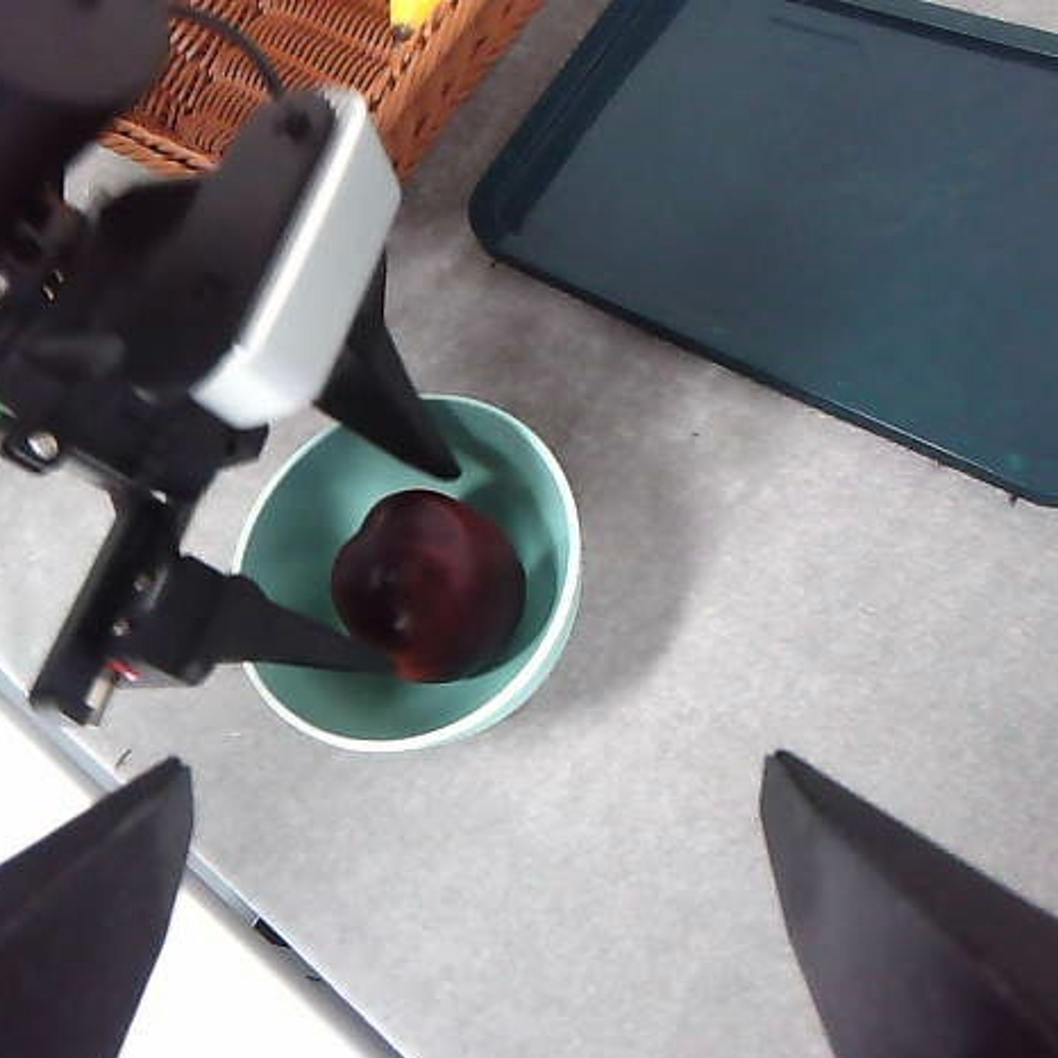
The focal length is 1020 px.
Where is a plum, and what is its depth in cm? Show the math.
Location: (430, 573)
Opposite edges: (361, 524), (506, 648)
Size in pixels = √((506 − 361)² + (648 − 524)²) = 191 px
Actual size ≈ 6.2 cm
Distance = focal length × actual size ÷ size in pixels = 1020 × 6.2 ÷ 191 = 33.1 cm
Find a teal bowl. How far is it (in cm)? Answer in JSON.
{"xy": [314, 505], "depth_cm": 35.2}
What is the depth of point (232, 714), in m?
0.390
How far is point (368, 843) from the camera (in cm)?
35.5
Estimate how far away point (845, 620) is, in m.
0.329
